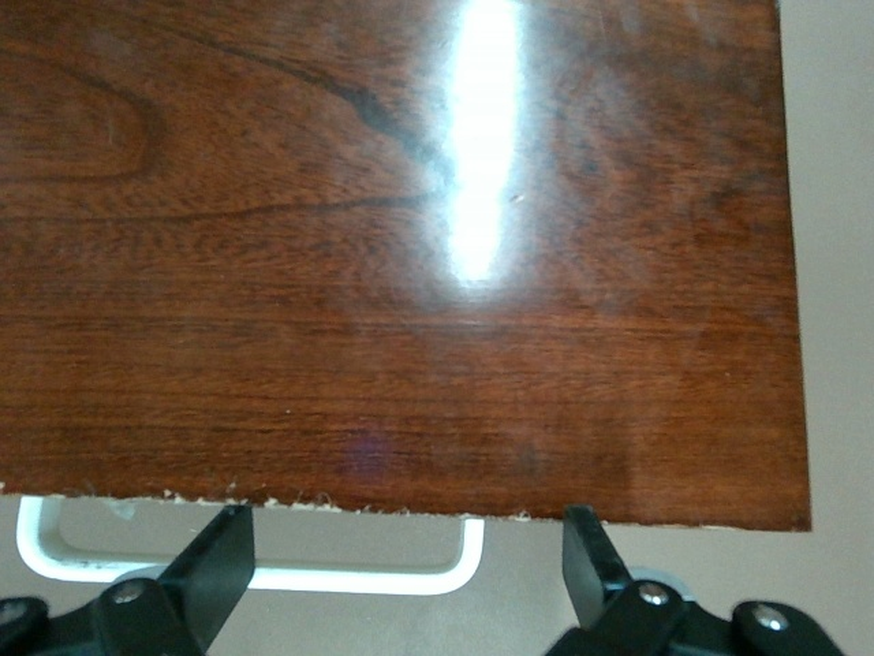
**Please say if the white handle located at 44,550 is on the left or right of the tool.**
Left.

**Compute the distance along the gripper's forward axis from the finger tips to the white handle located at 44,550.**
Around 22 millimetres.

